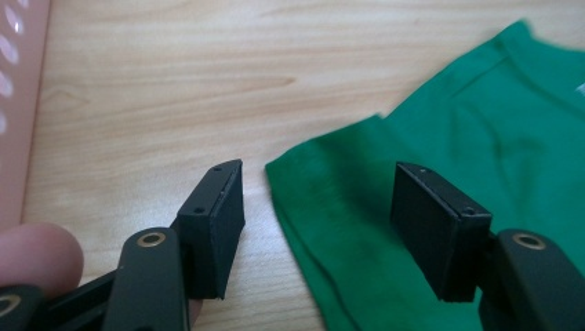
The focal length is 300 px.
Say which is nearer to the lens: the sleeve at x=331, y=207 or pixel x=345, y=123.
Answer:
The sleeve at x=331, y=207
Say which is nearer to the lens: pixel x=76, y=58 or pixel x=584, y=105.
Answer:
Pixel x=76, y=58
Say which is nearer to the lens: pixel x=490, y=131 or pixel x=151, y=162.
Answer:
Pixel x=151, y=162
